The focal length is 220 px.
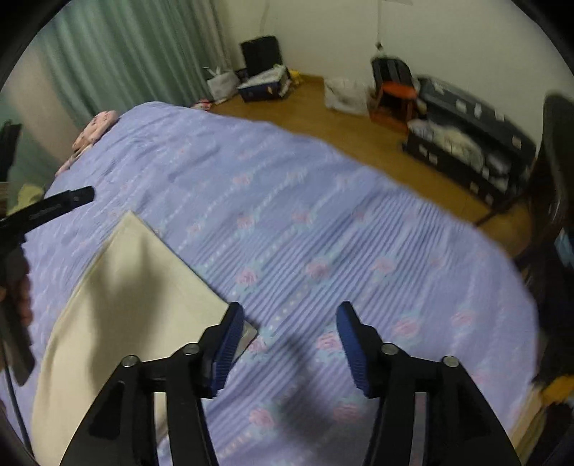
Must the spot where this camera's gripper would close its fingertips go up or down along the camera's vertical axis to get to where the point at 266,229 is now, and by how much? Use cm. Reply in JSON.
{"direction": "up", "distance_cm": 5.5}

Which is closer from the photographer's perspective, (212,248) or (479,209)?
(212,248)

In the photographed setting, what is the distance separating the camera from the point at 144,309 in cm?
19.4

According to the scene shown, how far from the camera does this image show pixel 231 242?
22.9 cm

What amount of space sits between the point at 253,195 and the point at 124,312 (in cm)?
21.1

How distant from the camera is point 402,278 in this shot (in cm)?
19.1

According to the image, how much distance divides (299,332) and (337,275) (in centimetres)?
6.2

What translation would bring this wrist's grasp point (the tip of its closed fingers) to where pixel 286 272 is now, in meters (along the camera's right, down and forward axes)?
(-0.005, -0.013, 0.074)

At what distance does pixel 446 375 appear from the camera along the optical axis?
0.175ft

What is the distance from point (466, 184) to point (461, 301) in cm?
99.9

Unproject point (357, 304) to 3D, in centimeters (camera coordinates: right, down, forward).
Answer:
(5.9, 5.0, 18.3)

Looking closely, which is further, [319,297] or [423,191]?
[423,191]

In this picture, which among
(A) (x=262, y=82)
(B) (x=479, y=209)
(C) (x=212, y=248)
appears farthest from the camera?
(A) (x=262, y=82)

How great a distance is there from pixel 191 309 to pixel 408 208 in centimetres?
26.7

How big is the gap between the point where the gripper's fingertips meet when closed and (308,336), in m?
0.06

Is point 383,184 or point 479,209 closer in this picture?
point 383,184

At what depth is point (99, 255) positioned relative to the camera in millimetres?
244

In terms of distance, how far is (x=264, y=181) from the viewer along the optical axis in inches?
10.71

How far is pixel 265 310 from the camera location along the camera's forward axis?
0.609 feet

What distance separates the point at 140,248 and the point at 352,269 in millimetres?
252

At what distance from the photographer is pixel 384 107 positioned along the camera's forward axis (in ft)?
3.86

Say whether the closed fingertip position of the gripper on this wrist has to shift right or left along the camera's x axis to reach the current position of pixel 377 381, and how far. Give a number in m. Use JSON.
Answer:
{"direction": "right", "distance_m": 0.029}

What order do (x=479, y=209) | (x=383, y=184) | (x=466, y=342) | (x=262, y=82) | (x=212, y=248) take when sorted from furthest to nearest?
(x=262, y=82), (x=479, y=209), (x=383, y=184), (x=212, y=248), (x=466, y=342)

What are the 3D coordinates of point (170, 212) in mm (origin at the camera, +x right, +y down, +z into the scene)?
(-163, -47, 267)

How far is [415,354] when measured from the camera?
14.8cm

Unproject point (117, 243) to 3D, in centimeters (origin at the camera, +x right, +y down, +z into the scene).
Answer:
(-25.0, -0.5, 24.9)

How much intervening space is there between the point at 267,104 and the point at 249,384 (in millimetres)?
1815
